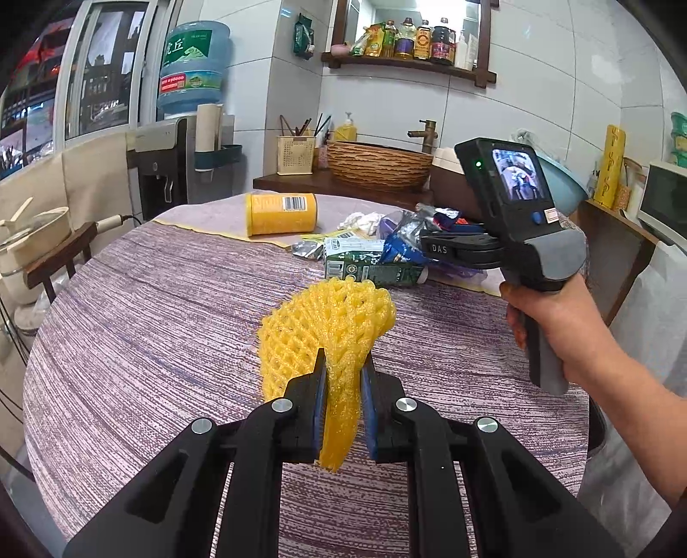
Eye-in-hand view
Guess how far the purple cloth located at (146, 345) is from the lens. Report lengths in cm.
Somewhere near 19 cm.

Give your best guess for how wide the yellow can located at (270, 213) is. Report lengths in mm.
63 mm

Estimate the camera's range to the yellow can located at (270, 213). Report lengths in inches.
15 in.

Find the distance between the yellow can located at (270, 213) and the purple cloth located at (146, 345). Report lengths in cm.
About 26 cm.

